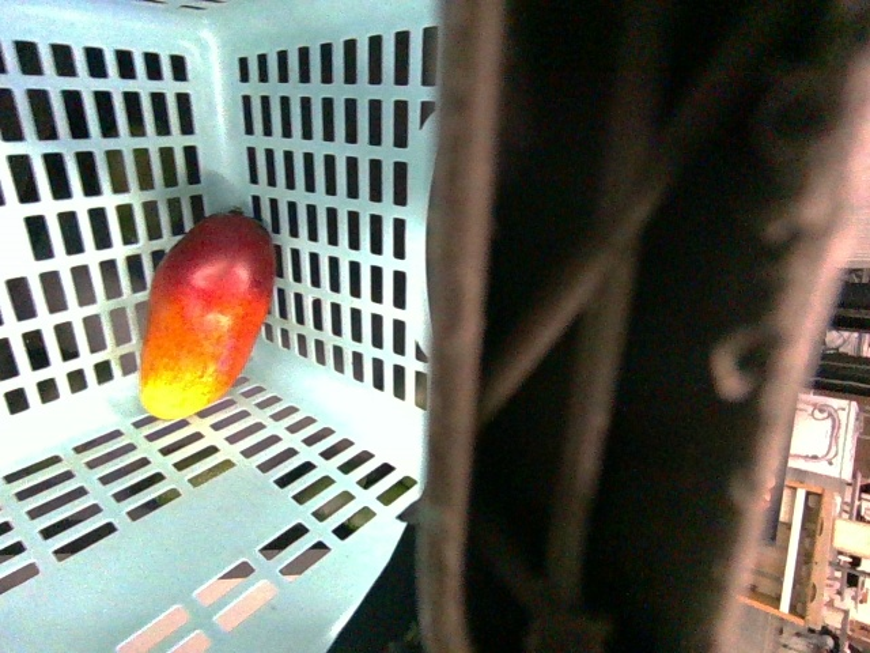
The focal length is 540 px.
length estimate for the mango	0.109 m
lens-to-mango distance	0.274 m
